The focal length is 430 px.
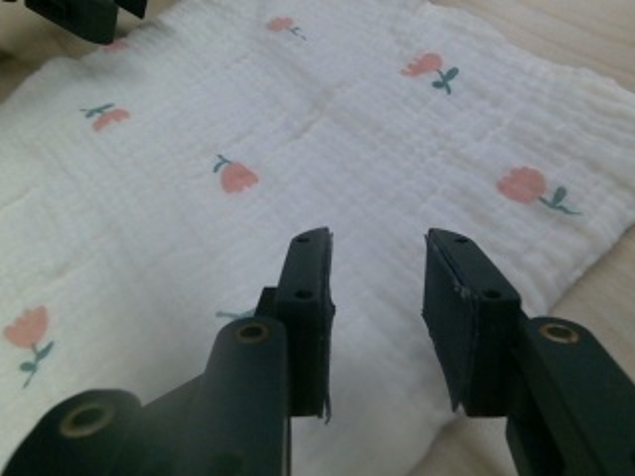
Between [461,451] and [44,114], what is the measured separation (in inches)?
10.01

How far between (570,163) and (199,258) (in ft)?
0.444

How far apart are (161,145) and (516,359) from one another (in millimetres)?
176

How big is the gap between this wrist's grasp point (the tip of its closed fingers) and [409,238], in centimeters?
3.6

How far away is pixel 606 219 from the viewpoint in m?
0.129

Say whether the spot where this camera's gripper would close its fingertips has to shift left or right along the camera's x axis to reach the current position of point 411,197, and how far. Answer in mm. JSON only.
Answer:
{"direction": "right", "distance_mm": 19}

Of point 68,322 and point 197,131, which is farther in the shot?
point 197,131

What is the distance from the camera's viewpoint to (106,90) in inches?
9.25

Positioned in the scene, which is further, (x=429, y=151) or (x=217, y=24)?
(x=217, y=24)

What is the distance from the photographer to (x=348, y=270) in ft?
0.468

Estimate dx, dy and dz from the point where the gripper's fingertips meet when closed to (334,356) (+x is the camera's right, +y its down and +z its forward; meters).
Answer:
(-0.010, 0.027, 0.017)

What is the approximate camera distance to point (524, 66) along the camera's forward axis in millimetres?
171

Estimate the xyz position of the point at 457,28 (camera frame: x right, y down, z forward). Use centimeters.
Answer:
(6.4, -9.6, 19.3)

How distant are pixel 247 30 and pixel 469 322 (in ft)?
0.700

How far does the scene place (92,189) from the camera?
19.5cm

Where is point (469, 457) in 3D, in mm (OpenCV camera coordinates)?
(39, 56, 107)

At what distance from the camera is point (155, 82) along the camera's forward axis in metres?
0.227

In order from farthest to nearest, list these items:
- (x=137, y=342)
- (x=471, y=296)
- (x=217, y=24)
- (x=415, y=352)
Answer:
(x=217, y=24) → (x=137, y=342) → (x=415, y=352) → (x=471, y=296)

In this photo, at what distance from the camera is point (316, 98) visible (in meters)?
0.191

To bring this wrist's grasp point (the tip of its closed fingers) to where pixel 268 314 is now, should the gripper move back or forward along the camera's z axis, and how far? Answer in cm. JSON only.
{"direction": "back", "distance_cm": 3.1}

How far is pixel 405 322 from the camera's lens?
12.9 cm

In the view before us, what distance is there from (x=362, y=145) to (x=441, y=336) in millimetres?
99

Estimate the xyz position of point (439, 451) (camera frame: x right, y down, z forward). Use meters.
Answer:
(0.032, 0.055, 0.109)

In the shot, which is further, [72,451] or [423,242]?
[423,242]

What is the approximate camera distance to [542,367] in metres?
0.061

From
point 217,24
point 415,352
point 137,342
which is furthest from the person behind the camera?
point 217,24

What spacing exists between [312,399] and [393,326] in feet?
0.194
